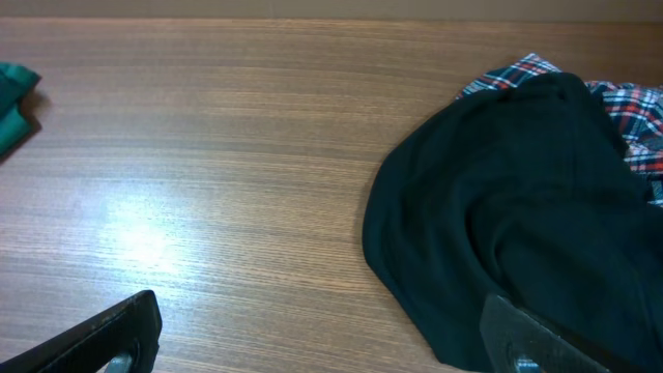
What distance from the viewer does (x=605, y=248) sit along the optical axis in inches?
9.30

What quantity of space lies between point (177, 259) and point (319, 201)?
6.61 inches

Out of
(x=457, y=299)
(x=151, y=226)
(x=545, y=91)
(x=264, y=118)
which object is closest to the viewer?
(x=457, y=299)

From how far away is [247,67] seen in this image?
46.8cm

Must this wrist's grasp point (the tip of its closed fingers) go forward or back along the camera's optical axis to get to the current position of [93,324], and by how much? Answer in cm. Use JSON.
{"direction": "back", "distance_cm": 2.5}

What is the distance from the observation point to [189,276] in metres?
0.358

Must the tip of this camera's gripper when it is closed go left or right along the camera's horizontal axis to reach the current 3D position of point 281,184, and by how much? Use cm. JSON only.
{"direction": "left", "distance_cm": 5.4}

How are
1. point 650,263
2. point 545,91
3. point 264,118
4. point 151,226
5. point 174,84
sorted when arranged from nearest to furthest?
point 650,263, point 545,91, point 151,226, point 264,118, point 174,84

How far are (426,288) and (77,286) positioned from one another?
36.8 centimetres

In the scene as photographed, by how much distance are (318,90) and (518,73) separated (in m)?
0.243

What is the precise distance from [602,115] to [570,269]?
6.07 inches

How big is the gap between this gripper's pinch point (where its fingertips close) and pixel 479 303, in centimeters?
23.1

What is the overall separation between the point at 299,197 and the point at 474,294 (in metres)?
0.203

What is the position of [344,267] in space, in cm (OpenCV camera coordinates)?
(1.7, 8.5, 34.9)

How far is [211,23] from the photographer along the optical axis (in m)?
0.509

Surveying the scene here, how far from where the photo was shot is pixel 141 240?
1.240 feet

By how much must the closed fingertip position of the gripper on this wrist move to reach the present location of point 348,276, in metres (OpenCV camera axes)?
(0.021, 0.058, 0.251)

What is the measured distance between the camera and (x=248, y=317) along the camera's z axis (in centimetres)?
33.7

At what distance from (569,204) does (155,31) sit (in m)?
0.577

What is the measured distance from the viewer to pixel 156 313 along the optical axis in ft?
0.302

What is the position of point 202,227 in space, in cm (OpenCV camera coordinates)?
(-14.2, 4.7, 37.9)

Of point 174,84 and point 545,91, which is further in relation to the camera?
point 174,84

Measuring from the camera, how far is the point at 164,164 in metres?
0.416

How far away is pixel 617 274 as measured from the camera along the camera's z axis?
227mm

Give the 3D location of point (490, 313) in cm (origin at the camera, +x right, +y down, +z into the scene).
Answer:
(4.5, 3.5, 9.1)

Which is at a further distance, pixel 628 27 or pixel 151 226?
pixel 628 27

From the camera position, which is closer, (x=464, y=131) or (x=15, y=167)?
(x=464, y=131)
